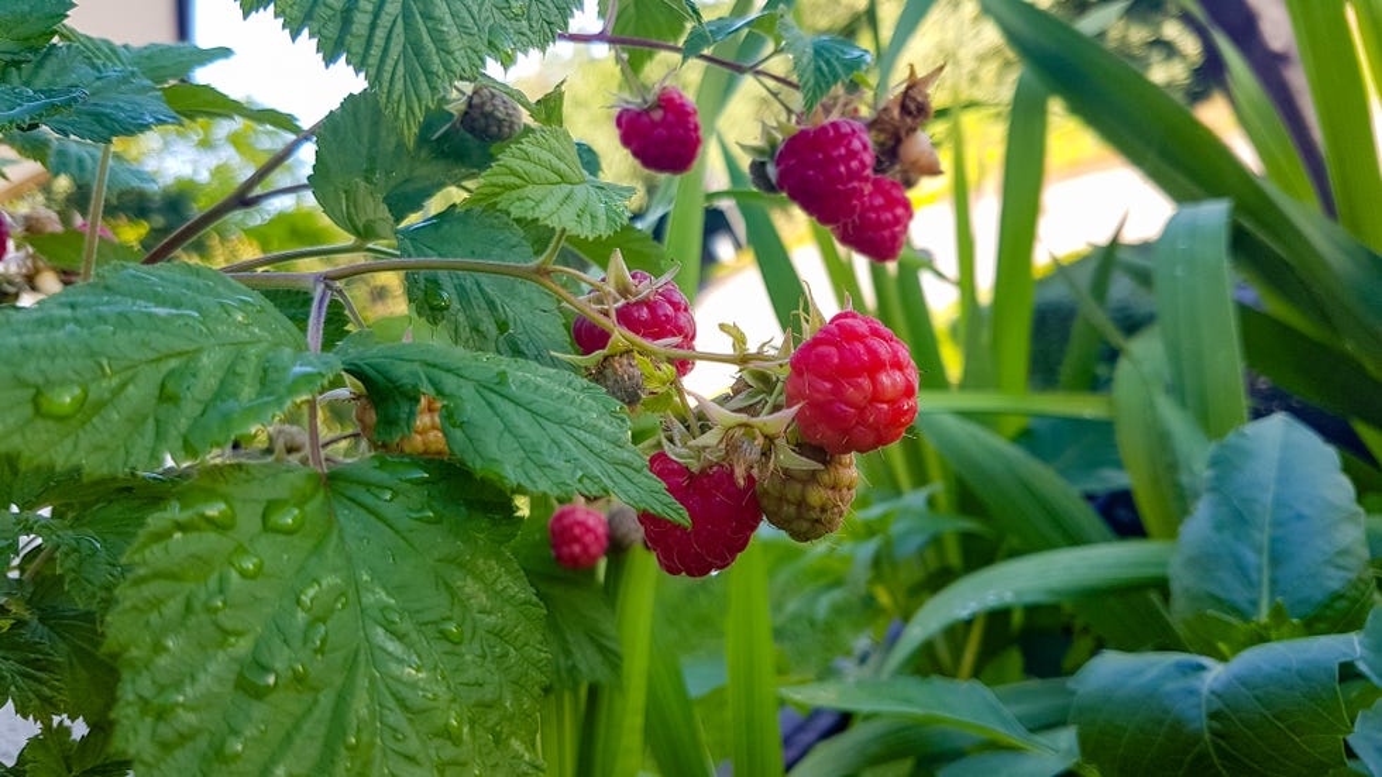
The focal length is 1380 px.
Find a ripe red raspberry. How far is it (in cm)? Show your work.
Position in the image: (852, 385)
Endpoints: (848, 451), (858, 313)
Apparent size = sqrt((858 - 848)^2 + (451 - 313)^2) = 138 px
Physical size: about 2.1 cm
Depth = focal length * physical size / apparent size = 1380 * 2.1 / 138 = 21.0 cm
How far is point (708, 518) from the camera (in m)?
0.22
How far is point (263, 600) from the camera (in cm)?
15.8
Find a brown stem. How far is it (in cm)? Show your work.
Position in the image: (229, 200)
Endpoints: (144, 262), (323, 120)
Apparent size = sqrt((323 - 144)^2 + (262 - 120)^2) = 228 px
Physical size: about 3.8 cm
Depth = focal length * physical size / apparent size = 1380 * 3.8 / 228 = 23.0 cm
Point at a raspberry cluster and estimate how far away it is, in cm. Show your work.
Position in the image: (845, 188)
Endpoints: (796, 133), (901, 251)
Apparent size = sqrt((901 - 796)^2 + (251 - 133)^2) = 158 px
Physical size: about 3.4 cm
Depth = focal length * physical size / apparent size = 1380 * 3.4 / 158 = 29.7 cm
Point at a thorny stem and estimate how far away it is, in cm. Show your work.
Position in the image: (490, 267)
Endpoints: (231, 275), (777, 360)
Apparent size = sqrt((777 - 231)^2 + (360 - 275)^2) = 553 px
Physical size: about 8.2 cm
Depth = focal length * physical size / apparent size = 1380 * 8.2 / 553 = 20.5 cm
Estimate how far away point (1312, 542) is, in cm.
32.5
